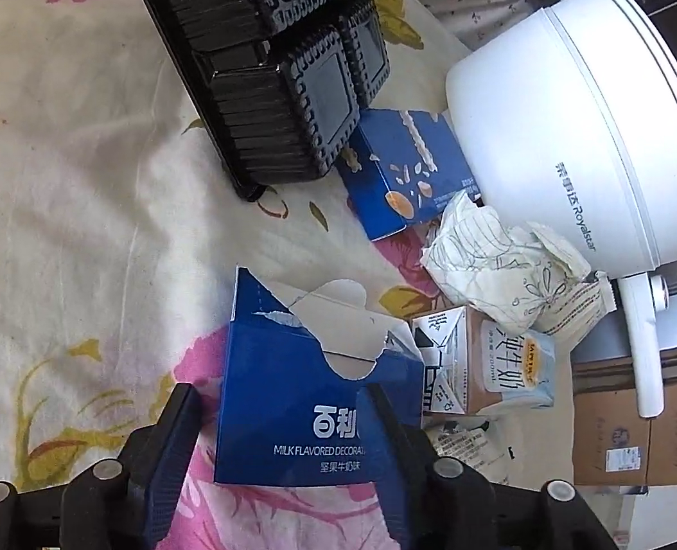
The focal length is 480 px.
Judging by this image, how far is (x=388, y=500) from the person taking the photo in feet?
0.239

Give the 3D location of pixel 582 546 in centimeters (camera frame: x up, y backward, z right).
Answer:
(-4.6, -5.0, 4.6)

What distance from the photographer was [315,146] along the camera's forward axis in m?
0.129

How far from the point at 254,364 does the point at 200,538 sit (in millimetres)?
69

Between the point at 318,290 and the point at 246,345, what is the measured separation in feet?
0.198

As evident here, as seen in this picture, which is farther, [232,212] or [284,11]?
[232,212]

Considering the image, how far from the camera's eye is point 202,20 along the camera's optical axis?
9.3 centimetres

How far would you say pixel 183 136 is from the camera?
0.140 m

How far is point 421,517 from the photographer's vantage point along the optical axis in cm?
6.2

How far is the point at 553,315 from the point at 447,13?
0.346m

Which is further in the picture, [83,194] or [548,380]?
[548,380]

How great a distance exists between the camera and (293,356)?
110 mm

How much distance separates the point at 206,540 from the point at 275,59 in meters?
0.155

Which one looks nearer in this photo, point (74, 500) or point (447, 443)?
point (74, 500)

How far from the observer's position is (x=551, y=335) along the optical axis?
245 millimetres

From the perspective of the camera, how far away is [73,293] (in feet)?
0.355

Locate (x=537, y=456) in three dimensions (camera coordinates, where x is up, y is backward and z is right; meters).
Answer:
(-0.137, -0.266, 0.161)

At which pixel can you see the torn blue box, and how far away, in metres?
(314, 405), 0.111 metres
